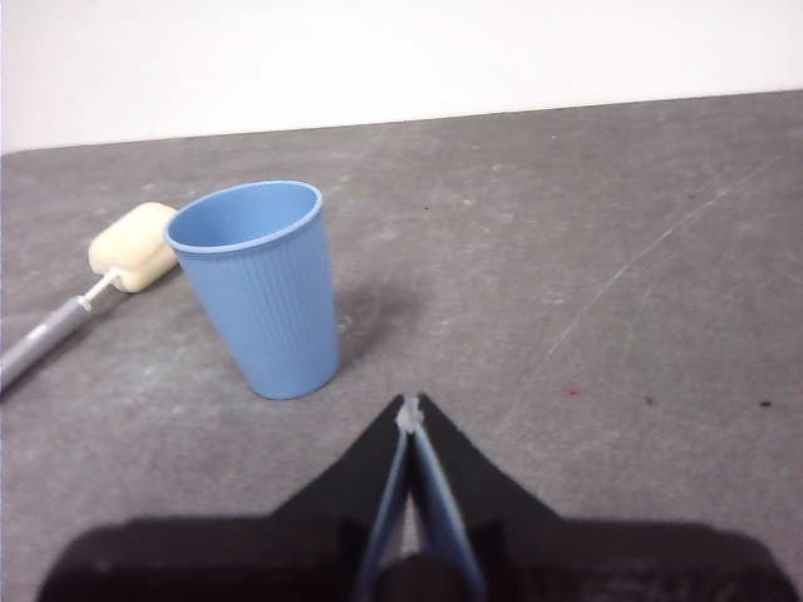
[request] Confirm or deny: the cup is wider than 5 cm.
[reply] Yes.
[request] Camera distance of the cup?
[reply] 29.0 cm.
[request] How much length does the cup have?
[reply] 12.1 cm.
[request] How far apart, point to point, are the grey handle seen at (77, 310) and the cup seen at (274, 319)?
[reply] 21.8 cm.
